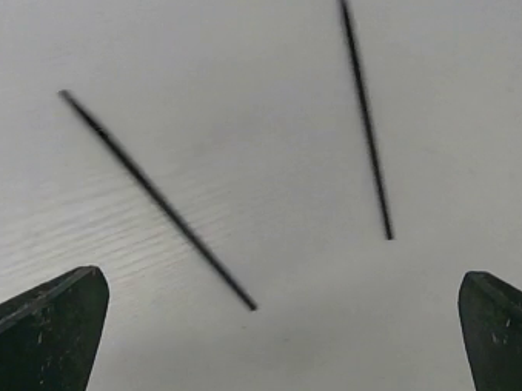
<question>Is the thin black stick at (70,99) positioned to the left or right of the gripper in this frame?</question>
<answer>left</answer>
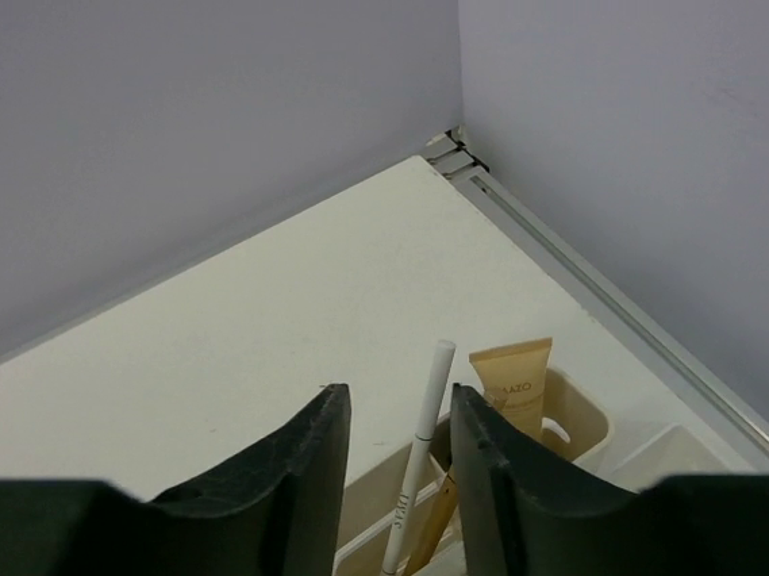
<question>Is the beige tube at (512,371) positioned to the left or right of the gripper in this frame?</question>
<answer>right</answer>
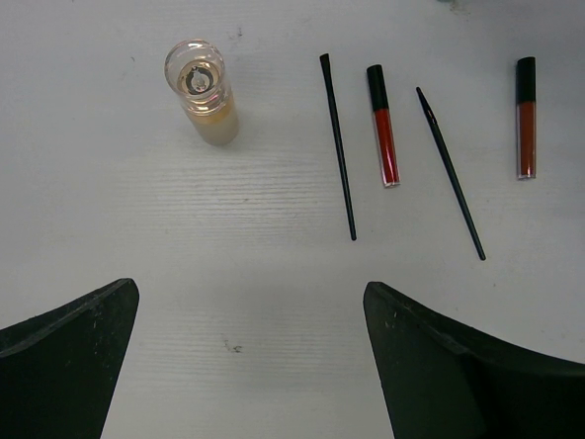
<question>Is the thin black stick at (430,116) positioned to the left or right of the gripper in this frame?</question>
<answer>right</answer>
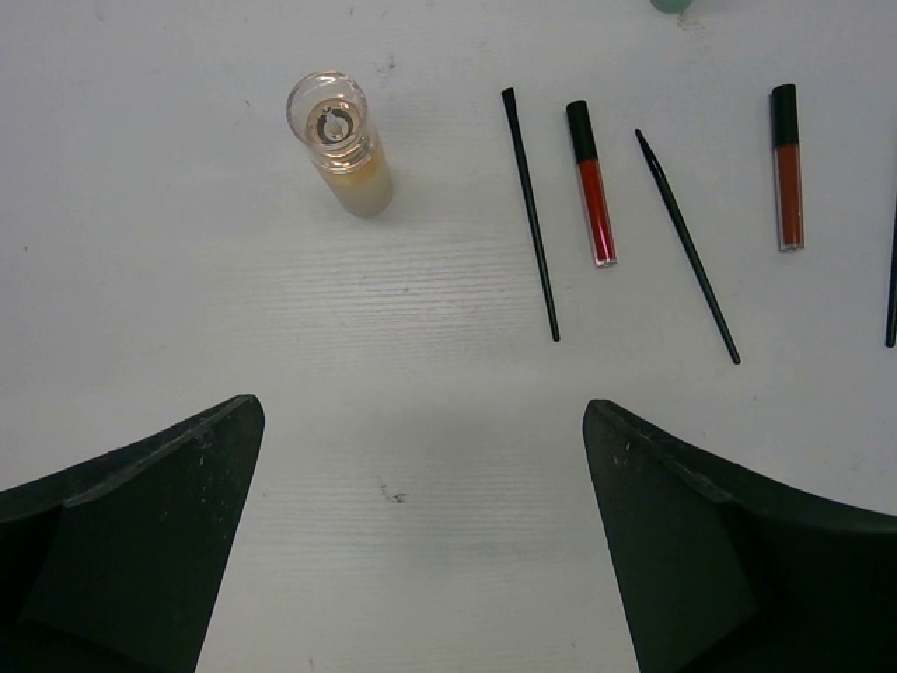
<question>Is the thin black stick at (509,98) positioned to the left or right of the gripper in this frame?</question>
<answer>right</answer>
